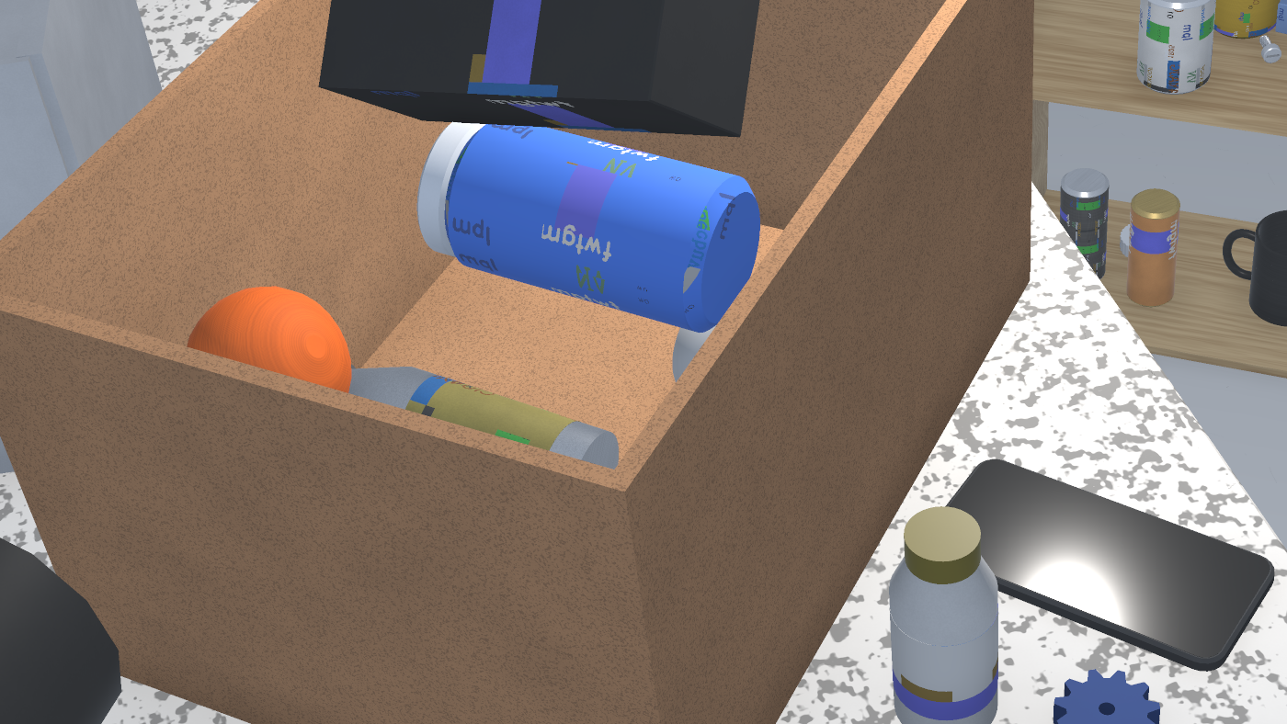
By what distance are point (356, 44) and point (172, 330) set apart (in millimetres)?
151

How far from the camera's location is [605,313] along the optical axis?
1156 mm

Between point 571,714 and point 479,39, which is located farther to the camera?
point 479,39

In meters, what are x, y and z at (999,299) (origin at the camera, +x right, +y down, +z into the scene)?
(0.176, -0.031, 1.103)

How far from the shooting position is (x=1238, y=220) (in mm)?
2626

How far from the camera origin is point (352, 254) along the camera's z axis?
1.111m

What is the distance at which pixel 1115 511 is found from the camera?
3.303 ft

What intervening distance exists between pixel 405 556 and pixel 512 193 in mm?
235

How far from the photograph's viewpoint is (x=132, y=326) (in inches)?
38.02

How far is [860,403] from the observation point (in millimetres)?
947

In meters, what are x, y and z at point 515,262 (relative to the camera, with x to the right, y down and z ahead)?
(-0.059, -0.046, 1.024)

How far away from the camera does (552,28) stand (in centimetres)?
92.9

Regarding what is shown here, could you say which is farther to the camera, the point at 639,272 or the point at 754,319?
the point at 639,272

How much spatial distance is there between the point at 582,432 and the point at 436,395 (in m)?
0.068

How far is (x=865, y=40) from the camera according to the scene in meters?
1.085

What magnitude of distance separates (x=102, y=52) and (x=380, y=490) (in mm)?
390

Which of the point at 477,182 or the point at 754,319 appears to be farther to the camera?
the point at 477,182
